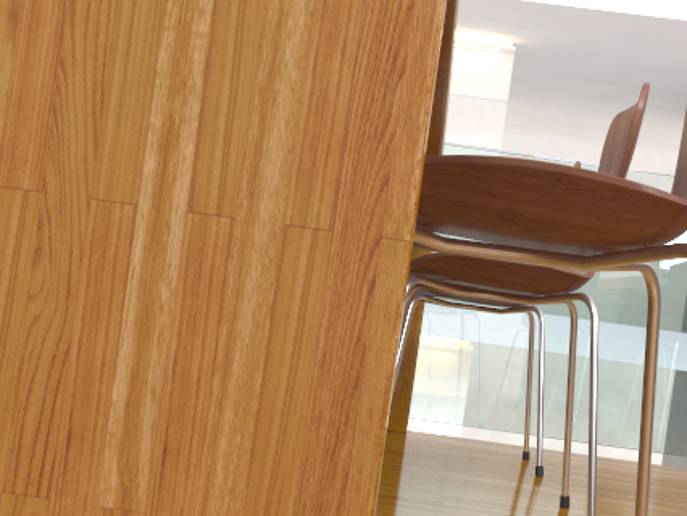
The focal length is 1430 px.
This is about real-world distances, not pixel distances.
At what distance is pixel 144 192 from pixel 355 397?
5.7 inches

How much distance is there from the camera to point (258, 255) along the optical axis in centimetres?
70

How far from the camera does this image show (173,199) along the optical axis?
2.32 feet

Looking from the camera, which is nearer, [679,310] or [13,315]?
[13,315]

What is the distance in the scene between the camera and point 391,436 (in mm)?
3649

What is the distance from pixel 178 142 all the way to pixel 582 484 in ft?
8.04

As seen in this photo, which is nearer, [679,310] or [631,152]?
[631,152]

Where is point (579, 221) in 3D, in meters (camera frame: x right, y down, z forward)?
(0.18, -0.03, 1.09)

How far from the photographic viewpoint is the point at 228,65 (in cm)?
71

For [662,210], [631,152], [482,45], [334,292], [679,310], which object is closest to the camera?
[334,292]

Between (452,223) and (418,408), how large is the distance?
281cm

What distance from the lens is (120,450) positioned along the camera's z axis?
701mm

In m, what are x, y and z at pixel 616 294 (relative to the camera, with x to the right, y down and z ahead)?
(0.76, 0.10, 3.97)

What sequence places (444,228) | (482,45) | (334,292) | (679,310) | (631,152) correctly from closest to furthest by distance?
(334,292)
(444,228)
(631,152)
(679,310)
(482,45)

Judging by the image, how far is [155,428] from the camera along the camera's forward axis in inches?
27.6

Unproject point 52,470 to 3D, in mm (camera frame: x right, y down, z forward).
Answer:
(-144, 105, 703)

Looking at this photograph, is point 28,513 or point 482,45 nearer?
point 28,513

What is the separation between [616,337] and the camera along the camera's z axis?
3965 millimetres

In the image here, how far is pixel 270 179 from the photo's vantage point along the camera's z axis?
27.7 inches

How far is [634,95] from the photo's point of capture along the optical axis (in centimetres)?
1123

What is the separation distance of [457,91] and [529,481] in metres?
7.15

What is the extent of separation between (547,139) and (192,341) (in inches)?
531

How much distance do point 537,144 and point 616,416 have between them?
10204 millimetres
